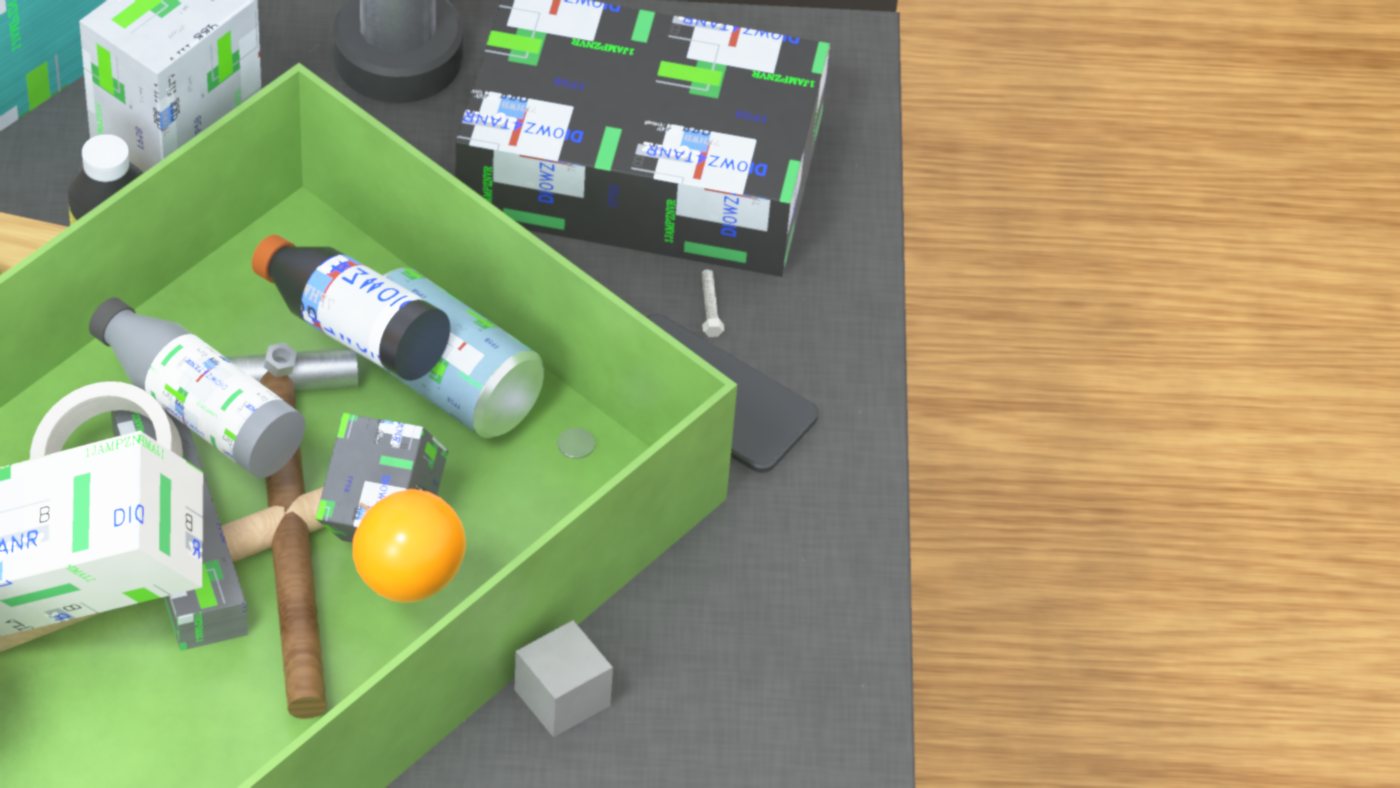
Please give distance of the bottle at (201, 388) from the hammer at (296, 529).
=> My estimate is 11 cm.
Please give distance of the spot at (32, 418) from the box at (644, 130).
=> My estimate is 46 cm.
Please give distance of the bolt at (712, 321) from the spot at (723, 622).
=> My estimate is 24 cm.
Please give distance of the spot at (1220, 761) from the spot at (784, 645).
=> My estimate is 80 cm.
Please give distance of the spot at (313, 587) from the spot at (243, 320).
=> My estimate is 25 cm.
